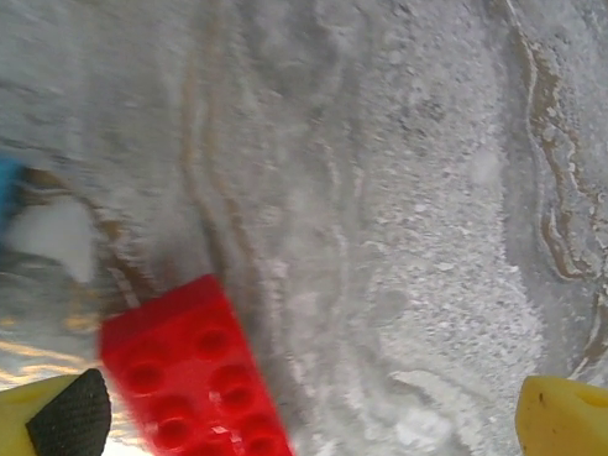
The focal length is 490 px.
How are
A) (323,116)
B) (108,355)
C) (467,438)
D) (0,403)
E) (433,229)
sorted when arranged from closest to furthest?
1. (0,403)
2. (108,355)
3. (323,116)
4. (433,229)
5. (467,438)

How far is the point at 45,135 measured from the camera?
0.365ft

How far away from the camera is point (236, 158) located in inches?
5.05

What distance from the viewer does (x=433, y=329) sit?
16.3 centimetres

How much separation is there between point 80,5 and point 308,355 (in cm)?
11.1

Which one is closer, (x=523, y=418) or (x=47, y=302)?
(x=523, y=418)

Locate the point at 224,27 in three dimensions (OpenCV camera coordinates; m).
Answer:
(-0.020, -0.050, 0.121)

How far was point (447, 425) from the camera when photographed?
0.174m

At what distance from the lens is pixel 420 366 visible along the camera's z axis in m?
0.164

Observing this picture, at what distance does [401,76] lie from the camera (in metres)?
0.140

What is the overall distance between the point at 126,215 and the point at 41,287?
1.05 inches

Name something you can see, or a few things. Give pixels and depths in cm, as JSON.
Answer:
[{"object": "marble table", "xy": [419, 169], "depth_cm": 14.9}]

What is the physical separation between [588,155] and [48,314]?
0.181 meters

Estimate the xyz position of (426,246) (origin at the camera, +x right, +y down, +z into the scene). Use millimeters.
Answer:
(39, 6, 156)

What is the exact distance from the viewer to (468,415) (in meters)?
0.177

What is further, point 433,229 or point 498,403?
point 498,403

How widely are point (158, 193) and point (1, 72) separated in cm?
4.3

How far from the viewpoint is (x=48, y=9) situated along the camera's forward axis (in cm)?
10.6
